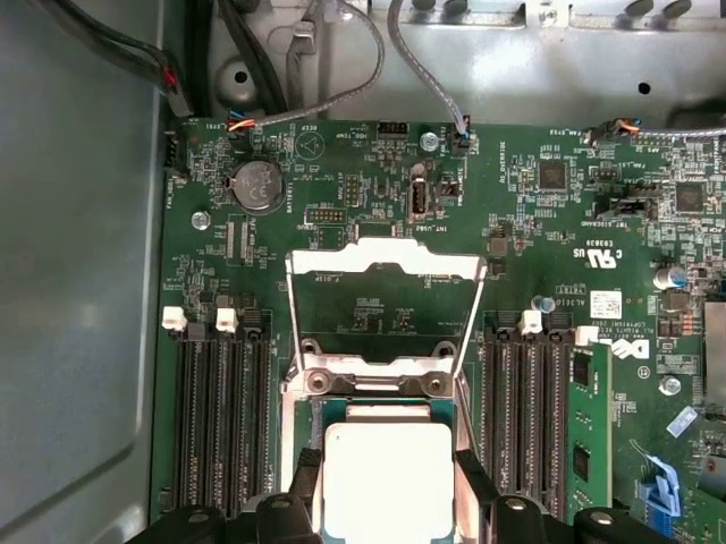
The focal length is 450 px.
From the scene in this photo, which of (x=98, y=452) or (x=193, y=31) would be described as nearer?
(x=98, y=452)

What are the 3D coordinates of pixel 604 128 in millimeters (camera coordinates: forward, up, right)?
(179, 60, 97)

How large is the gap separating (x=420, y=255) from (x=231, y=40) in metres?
0.149

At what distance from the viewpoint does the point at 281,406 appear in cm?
18.1

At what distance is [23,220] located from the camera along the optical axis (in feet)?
0.374

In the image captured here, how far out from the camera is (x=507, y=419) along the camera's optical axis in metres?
0.179

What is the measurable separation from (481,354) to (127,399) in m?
0.138

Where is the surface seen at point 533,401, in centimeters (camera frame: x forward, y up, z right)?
(17.8, -5.0, 6.8)

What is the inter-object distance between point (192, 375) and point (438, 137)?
0.463 ft

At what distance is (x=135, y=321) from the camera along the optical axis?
173 millimetres

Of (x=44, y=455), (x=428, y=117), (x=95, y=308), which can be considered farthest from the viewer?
(x=428, y=117)

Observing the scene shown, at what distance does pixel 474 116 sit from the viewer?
0.204 meters

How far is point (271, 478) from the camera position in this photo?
0.590 feet

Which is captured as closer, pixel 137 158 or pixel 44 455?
pixel 44 455

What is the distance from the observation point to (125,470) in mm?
166

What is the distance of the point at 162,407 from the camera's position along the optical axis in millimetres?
181

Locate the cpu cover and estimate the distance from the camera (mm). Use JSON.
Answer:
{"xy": [385, 261], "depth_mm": 136}

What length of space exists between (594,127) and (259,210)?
14.4cm
